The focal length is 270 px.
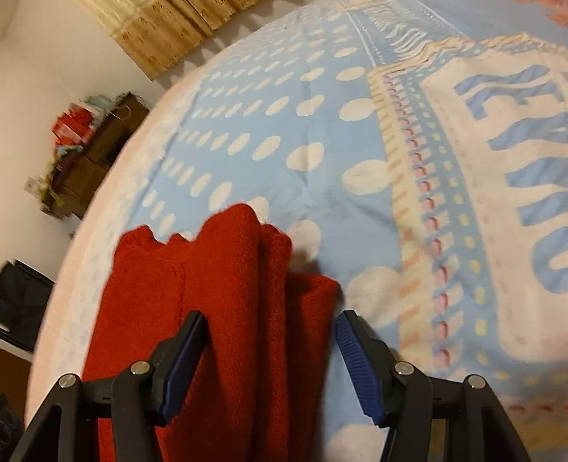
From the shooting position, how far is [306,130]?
0.695 feet

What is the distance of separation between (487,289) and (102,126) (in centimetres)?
238.7

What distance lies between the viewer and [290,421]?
0.307 feet

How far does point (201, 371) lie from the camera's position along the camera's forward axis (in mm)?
94

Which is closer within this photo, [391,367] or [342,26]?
[391,367]

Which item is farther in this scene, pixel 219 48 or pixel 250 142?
pixel 219 48

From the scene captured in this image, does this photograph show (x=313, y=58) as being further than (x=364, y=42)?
Yes

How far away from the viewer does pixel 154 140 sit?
1.869 ft

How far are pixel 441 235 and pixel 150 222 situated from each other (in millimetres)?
321

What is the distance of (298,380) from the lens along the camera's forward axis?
0.342 feet

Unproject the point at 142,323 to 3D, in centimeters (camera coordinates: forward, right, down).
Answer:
(15.9, -10.0, 6.4)

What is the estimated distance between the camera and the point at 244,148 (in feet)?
0.852

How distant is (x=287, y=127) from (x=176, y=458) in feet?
0.831

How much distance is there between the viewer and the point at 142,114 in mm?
2028

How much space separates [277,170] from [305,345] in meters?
0.136

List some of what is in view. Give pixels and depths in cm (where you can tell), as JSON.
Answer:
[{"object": "black bag", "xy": [21, 307]}, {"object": "cluttered wooden dresser", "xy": [90, 152], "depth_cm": 156.0}]

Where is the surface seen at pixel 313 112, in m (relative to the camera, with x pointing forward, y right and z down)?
(0.222, 0.028, -0.108)

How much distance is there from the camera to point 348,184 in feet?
0.511
